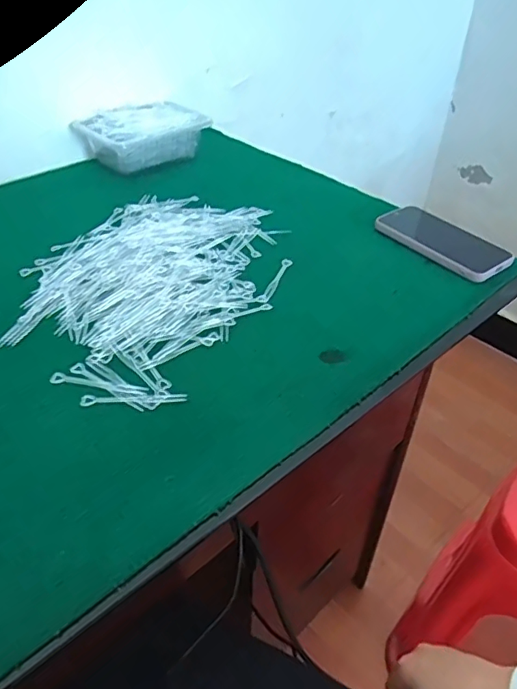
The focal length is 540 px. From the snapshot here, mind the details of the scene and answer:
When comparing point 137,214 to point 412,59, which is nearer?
point 137,214

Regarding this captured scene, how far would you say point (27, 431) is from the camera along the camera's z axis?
43.2 centimetres

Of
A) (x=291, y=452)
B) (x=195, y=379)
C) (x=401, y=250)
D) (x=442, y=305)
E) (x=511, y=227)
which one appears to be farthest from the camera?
(x=511, y=227)

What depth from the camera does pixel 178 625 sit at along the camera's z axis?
1.508 ft

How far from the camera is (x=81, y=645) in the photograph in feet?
1.394

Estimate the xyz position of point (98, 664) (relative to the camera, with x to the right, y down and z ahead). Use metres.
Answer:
(-0.125, 0.250, 0.424)

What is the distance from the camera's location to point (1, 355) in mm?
485

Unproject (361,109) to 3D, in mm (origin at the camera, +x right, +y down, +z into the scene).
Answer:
(229, -525, 1207)

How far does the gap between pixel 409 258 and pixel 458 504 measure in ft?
2.615

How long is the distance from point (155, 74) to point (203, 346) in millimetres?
802

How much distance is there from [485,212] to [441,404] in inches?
22.07

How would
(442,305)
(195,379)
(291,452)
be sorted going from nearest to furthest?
(291,452) < (195,379) < (442,305)

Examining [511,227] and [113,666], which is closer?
[113,666]

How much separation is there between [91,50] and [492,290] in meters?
0.890

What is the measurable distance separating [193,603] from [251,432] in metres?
0.166

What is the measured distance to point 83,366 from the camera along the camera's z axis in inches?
18.80

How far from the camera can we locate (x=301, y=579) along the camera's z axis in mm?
877

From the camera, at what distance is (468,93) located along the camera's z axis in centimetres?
135.4

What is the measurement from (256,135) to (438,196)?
2.205ft

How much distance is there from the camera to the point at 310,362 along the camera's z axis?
49.8 centimetres

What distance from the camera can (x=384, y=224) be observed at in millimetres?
665

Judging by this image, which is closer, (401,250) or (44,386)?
(44,386)

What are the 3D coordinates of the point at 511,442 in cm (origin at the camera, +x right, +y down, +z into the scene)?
(64.1, 24.8, 137.0)
